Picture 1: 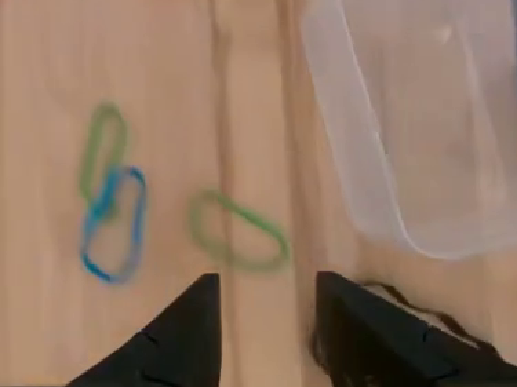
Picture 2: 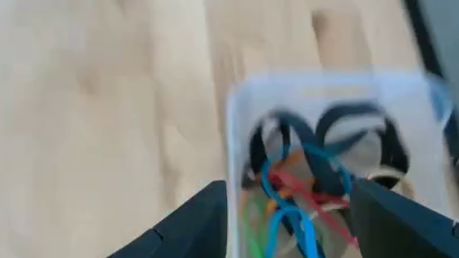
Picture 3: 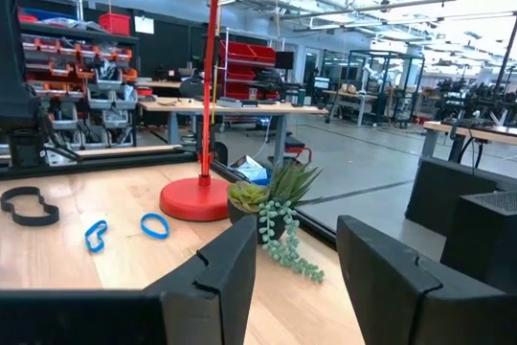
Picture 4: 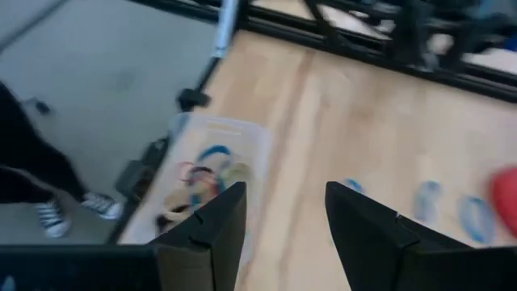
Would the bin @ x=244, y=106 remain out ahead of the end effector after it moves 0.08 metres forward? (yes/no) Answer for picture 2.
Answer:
Yes.
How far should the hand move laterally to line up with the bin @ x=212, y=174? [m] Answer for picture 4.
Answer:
I'd say 0.088 metres left.
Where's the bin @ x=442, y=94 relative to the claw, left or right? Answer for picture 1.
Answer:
For the bin @ x=442, y=94, it's right.
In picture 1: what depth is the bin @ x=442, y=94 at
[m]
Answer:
Looks like 0.318 metres.
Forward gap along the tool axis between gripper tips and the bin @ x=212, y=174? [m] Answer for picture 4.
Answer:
Around 0.281 metres to go.
